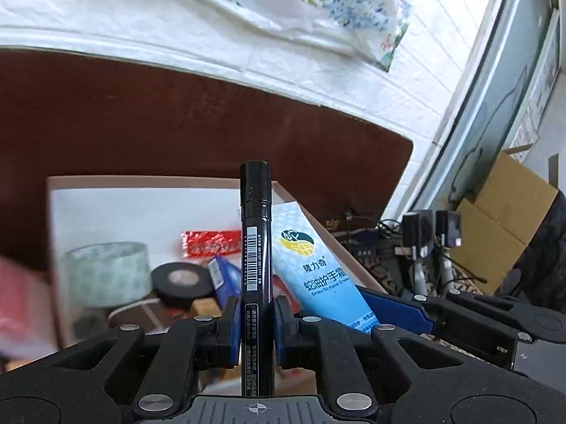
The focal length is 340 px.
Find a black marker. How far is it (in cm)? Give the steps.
Pixel: (257, 325)
Endpoints: (242, 278), (271, 278)
Size in the image = 271 - 242 = 29 px
Physical size ≈ 1.1 cm
Depth = focal length · physical size / size in the image = 340 · 1.1 / 29 = 12.9 cm
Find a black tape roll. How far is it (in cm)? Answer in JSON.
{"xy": [179, 283], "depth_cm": 36.3}
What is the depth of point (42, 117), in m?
0.26
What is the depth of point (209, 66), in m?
0.36
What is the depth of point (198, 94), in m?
0.35
